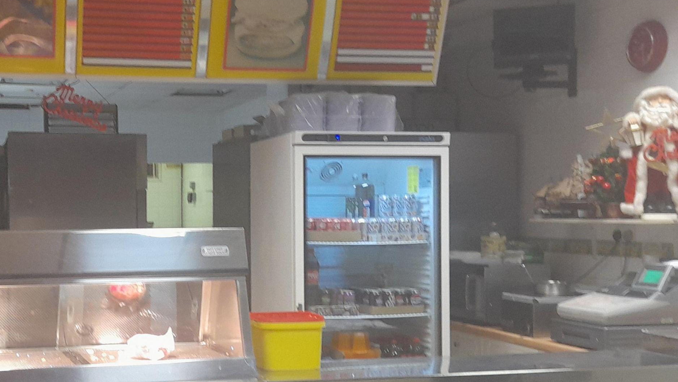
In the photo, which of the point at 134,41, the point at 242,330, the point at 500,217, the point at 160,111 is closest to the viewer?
the point at 242,330

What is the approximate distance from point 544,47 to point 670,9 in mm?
734

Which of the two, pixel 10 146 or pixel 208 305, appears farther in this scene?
pixel 10 146

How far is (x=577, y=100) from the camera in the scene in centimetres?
575

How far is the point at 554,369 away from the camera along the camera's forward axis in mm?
3133

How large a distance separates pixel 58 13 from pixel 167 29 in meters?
0.54

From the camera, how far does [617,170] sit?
504 centimetres

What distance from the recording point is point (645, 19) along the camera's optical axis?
525 cm

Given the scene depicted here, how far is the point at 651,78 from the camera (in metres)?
5.19

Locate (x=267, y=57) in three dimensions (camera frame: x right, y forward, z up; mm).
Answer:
(-379, 4749, 694)

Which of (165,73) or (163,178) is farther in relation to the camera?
(163,178)

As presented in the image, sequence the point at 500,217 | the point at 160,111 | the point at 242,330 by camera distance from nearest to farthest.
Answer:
1. the point at 242,330
2. the point at 500,217
3. the point at 160,111

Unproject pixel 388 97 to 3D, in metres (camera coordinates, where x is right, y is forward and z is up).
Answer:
(0.26, 5.11, 0.51)

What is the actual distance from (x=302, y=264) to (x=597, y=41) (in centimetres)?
227

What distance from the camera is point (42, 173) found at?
15.5 feet

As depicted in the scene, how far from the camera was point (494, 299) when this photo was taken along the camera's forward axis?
5.35m

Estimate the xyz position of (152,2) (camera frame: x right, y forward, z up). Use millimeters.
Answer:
(-913, 4409, 926)

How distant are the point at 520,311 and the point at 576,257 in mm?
719

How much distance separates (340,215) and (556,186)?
50.7 inches

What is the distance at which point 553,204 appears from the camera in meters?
5.38

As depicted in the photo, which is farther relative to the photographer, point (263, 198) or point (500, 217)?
point (500, 217)

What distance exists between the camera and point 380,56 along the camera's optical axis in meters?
4.99

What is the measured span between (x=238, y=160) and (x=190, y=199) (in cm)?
408
